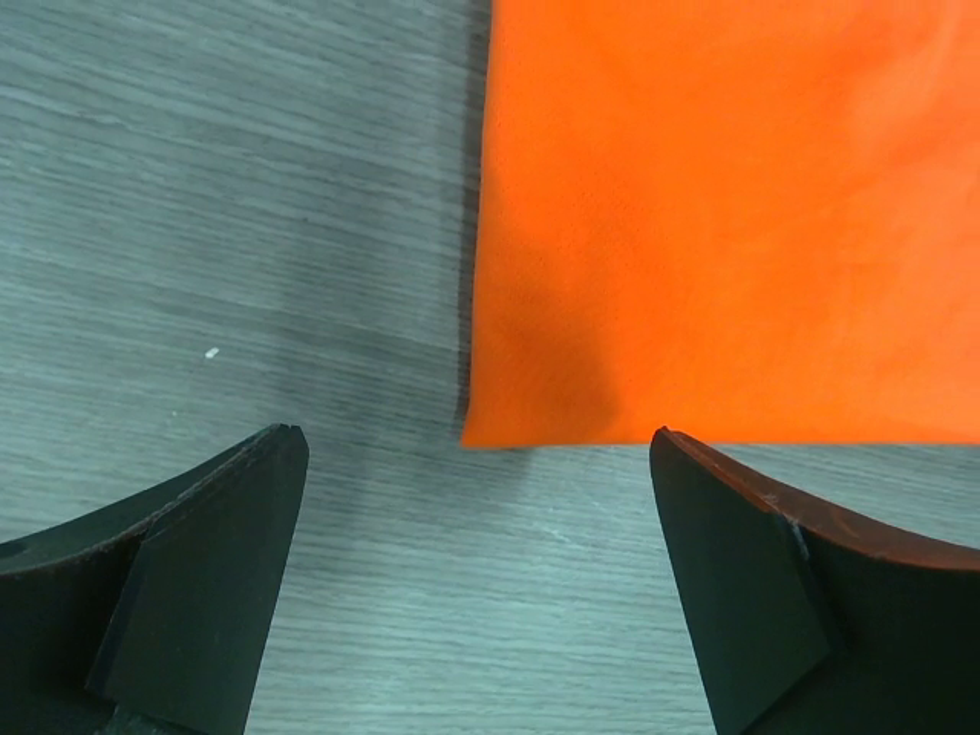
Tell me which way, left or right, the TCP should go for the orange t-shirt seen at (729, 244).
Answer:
right
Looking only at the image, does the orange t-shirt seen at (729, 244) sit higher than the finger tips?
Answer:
yes
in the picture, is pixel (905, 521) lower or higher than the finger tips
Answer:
lower
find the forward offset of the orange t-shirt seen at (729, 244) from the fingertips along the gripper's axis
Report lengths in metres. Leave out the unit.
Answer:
0.054
